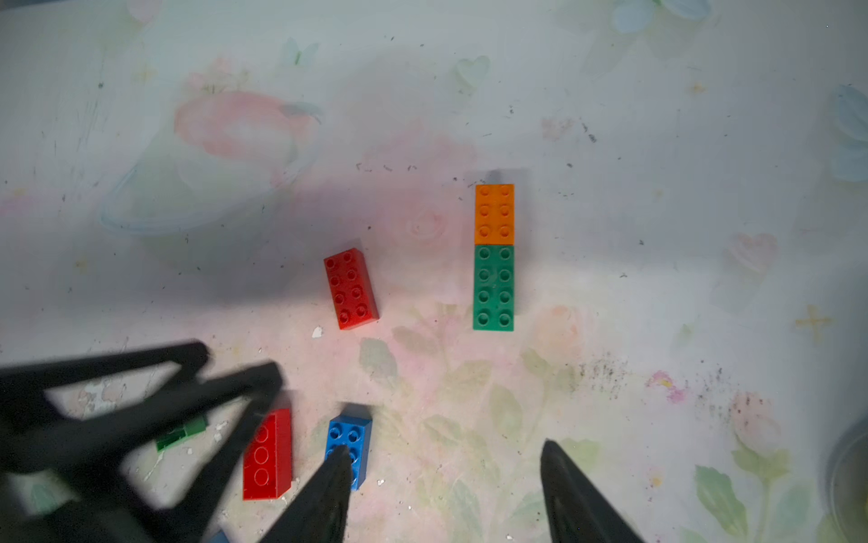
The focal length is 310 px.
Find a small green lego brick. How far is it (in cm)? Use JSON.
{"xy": [495, 257], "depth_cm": 24.8}
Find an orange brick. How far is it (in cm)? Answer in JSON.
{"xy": [495, 197], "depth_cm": 25.5}
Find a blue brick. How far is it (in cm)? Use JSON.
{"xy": [348, 428], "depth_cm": 26.1}
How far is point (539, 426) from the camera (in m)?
0.261
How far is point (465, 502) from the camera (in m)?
0.259
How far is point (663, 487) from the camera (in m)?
0.242
